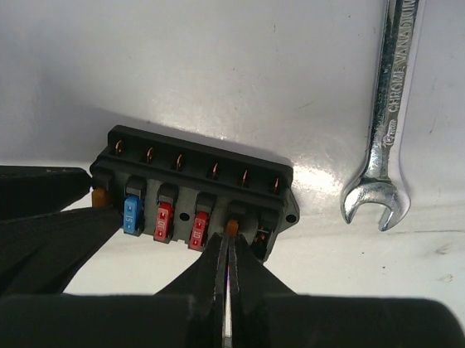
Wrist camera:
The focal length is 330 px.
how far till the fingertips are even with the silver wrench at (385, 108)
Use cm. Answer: 4 centimeters
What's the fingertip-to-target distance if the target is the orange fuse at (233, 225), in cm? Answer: 1 centimeter
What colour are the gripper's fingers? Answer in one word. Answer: Black
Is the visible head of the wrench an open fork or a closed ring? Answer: It is an open fork.
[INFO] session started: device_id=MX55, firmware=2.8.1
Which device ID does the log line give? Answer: MX55
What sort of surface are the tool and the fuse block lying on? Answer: They are lying on a smooth, pale surface with a few marks on it.
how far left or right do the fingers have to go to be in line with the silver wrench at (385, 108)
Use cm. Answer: 7 centimeters to the right
